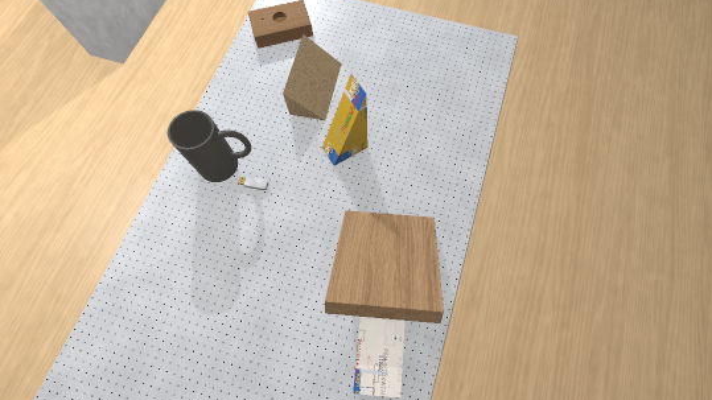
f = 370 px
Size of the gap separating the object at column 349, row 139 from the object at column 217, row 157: 4.5in
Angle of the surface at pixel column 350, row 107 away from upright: 26 deg
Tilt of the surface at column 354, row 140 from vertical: 0 deg
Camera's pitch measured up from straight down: 25 deg
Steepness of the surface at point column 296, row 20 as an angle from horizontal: 1 deg
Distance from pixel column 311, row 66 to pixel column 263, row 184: 8.9in
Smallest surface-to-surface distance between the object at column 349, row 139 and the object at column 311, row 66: 1.8in
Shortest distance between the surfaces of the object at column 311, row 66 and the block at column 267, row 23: 2.0in
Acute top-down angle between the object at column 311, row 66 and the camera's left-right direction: 78 deg
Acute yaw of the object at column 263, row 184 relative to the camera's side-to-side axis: 13 deg
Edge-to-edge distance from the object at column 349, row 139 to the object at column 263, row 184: 4.2in
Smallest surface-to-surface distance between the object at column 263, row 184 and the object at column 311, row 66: 5.3in
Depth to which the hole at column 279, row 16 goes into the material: 0.4in
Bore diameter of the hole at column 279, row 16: 1.0in
